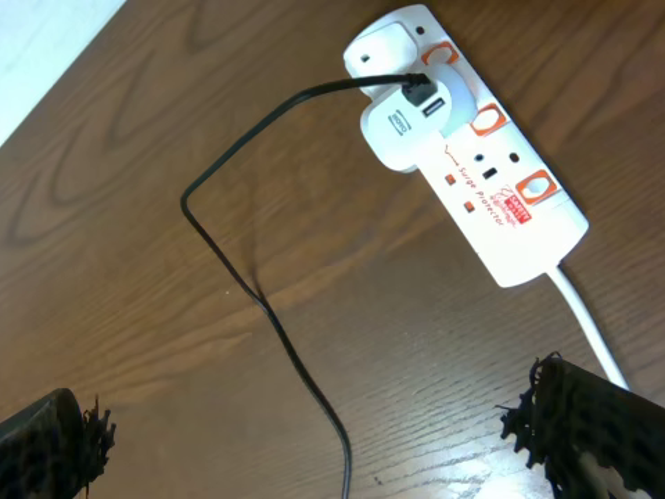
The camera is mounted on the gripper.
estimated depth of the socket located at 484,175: 300 millimeters.
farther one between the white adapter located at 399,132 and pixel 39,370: Pixel 39,370.
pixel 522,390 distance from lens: 325 millimeters.
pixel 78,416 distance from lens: 89 millimeters.
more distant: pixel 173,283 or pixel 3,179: Pixel 3,179.
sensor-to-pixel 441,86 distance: 274 millimeters.
